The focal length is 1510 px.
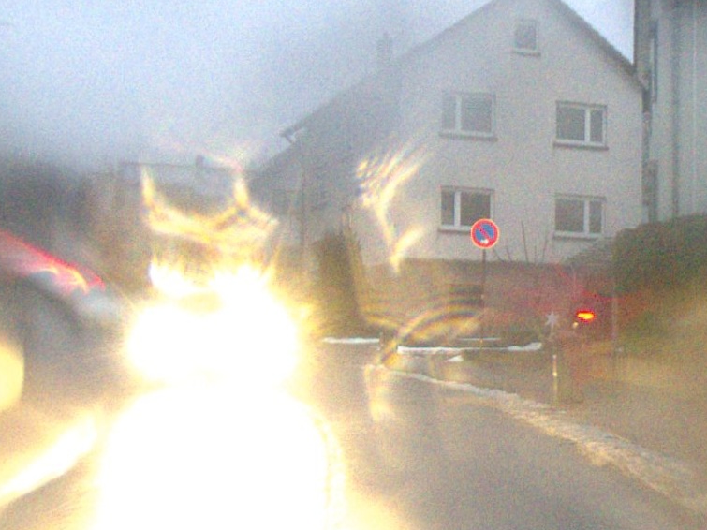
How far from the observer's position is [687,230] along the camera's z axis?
2165cm

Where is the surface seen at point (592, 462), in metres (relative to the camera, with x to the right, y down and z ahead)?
(2.18, 1.73, 13.73)

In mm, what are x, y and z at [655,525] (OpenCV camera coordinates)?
(2078, 1722, 10256)

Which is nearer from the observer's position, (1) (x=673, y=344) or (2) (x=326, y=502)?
(2) (x=326, y=502)

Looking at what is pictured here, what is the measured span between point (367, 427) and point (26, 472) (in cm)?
520

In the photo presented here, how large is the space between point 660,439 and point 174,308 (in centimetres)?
1276

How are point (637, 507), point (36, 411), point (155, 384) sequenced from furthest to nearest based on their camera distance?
point (155, 384)
point (36, 411)
point (637, 507)

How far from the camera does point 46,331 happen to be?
4694 cm

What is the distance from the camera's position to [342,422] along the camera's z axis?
60.8ft

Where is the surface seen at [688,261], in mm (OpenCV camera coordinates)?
(4820, -50, 21478)

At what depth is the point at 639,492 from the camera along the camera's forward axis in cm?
1199

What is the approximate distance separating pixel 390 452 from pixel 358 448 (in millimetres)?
485

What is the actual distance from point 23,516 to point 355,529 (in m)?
2.85

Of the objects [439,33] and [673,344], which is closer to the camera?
[673,344]

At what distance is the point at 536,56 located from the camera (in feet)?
164

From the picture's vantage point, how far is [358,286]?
48.5 metres

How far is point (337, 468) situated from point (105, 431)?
473cm

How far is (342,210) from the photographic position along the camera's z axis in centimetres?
5529

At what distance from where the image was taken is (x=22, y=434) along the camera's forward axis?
17443 millimetres

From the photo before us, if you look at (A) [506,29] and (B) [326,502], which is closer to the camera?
(B) [326,502]

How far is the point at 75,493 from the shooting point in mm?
12375

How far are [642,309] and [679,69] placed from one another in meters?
4.50

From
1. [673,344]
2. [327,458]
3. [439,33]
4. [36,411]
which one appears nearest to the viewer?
[327,458]
